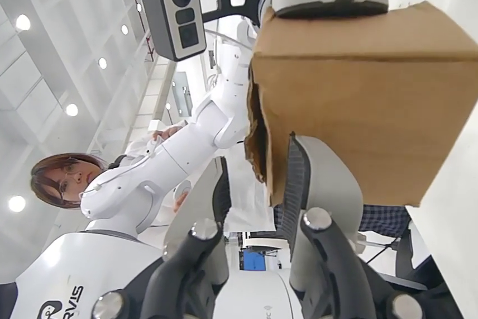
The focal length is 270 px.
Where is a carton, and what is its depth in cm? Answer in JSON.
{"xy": [368, 100], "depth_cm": 10.5}
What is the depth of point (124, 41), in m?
5.589
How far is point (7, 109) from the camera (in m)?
3.322
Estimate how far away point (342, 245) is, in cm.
7.7
